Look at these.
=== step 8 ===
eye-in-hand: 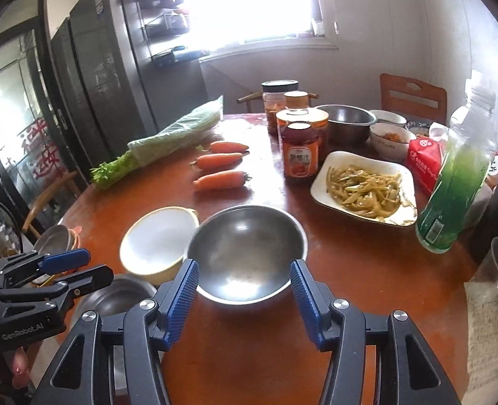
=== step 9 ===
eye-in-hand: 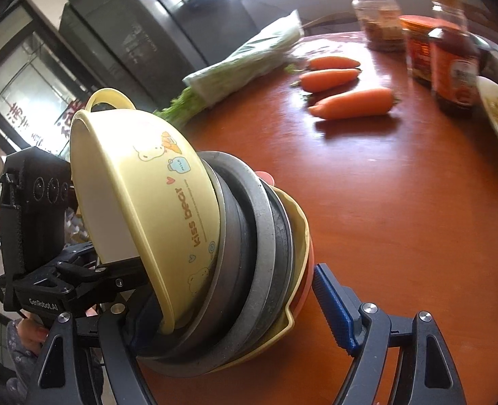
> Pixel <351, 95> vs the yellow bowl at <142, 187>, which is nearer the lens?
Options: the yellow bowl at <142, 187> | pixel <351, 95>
the yellow bowl at <142, 187>
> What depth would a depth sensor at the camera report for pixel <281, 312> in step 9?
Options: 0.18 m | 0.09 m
0.09 m
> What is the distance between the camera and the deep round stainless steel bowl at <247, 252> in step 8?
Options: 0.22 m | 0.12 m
0.22 m
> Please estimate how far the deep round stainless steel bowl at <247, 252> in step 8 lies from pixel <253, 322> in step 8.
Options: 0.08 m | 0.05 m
0.08 m
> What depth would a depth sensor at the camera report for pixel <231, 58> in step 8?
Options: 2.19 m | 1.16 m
1.16 m
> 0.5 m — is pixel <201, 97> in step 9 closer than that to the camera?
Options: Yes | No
Yes
